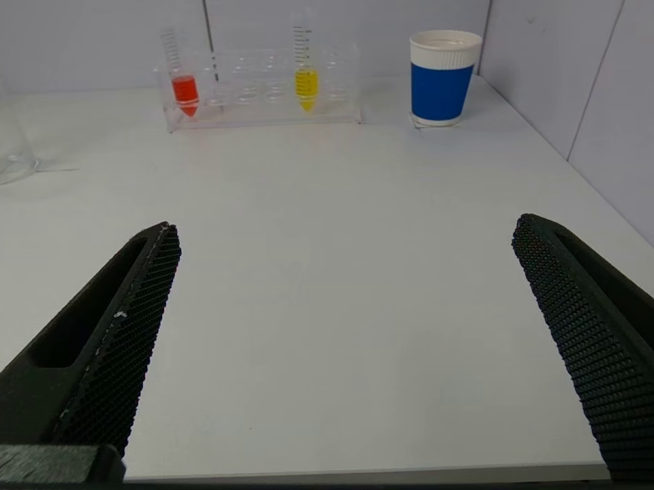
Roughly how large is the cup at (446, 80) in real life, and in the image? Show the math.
Real span ≈ 10.9 cm
Endpoints: (446, 30), (446, 125)
Apparent span = 125 − 30 = 95 px
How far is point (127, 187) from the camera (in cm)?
43.7
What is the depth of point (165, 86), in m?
0.522
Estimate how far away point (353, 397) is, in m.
0.241
